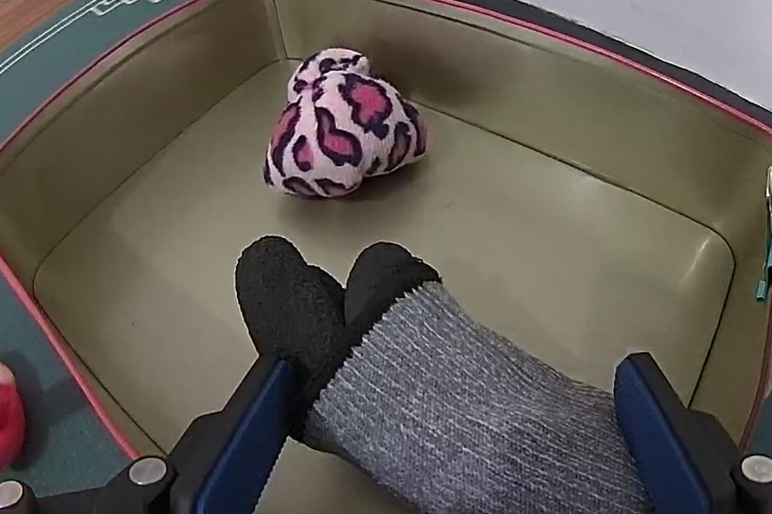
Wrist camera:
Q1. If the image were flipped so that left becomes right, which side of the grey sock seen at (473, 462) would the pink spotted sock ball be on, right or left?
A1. right

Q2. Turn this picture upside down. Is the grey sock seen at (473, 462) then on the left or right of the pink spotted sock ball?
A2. left

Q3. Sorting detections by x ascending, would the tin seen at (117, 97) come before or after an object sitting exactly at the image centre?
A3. before

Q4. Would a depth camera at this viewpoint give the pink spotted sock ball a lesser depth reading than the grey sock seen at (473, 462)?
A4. no

